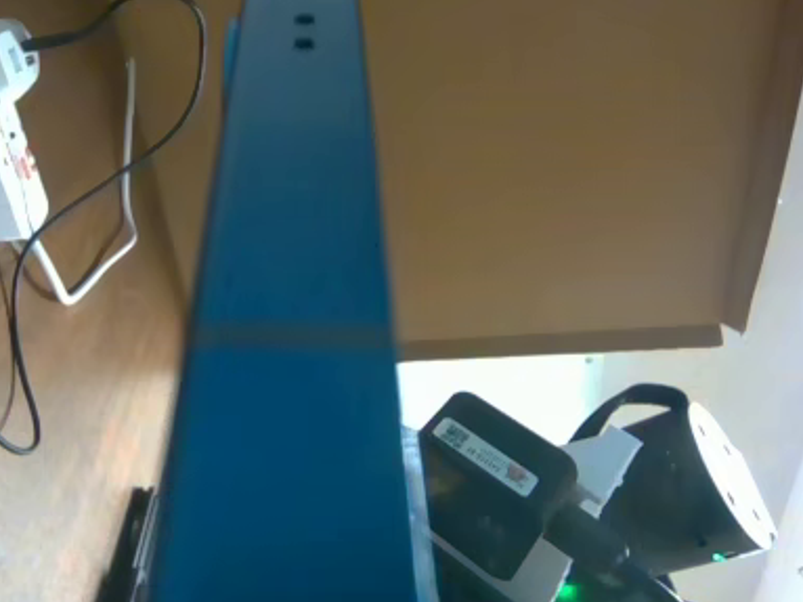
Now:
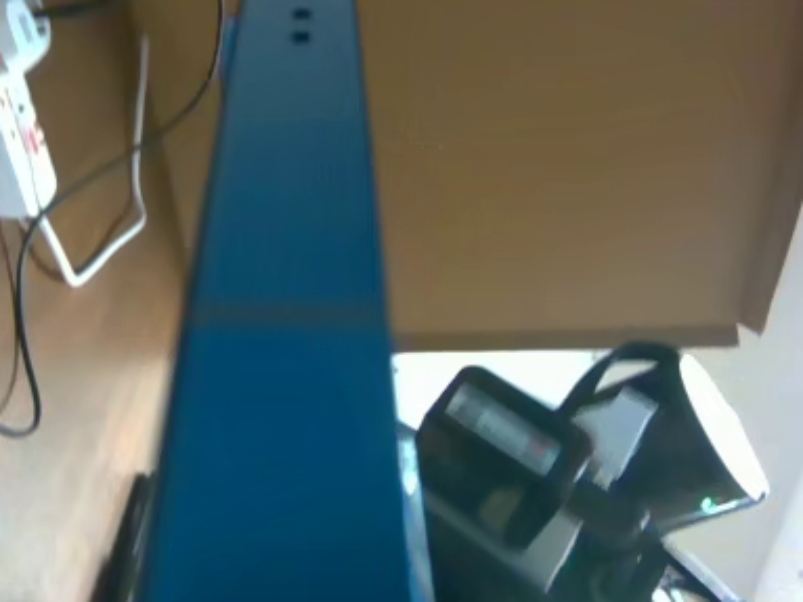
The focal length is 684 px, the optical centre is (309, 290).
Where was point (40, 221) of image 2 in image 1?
[33, 243]
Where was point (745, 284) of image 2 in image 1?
[726, 285]
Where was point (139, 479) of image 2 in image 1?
[137, 494]
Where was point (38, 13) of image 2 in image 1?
[27, 45]
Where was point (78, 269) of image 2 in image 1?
[71, 288]
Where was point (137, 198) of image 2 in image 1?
[127, 217]
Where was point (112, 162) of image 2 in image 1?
[102, 183]
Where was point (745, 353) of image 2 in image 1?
[729, 352]
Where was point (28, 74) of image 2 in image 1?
[18, 103]
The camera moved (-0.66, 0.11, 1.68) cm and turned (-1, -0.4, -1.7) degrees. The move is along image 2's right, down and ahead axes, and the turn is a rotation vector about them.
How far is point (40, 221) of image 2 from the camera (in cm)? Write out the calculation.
In image 1: (33, 243)
Lens distortion: small
Corrected for the turn = (33, 243) rotated by (1, 0.4, 1.7) degrees = (40, 223)
Disparity in y = 223 - 221 = 2 px, too small to triangulate
Depth by eye ≈ 53.0 cm
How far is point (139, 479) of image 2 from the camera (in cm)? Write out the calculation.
In image 1: (137, 494)
Lens distortion: small
Corrected for the turn = (137, 494) rotated by (1, 0.4, 1.7) degrees = (137, 476)
Disparity in y = 476 - 479 = -3 px, too small to triangulate
Depth by eye ≈ 72.1 cm
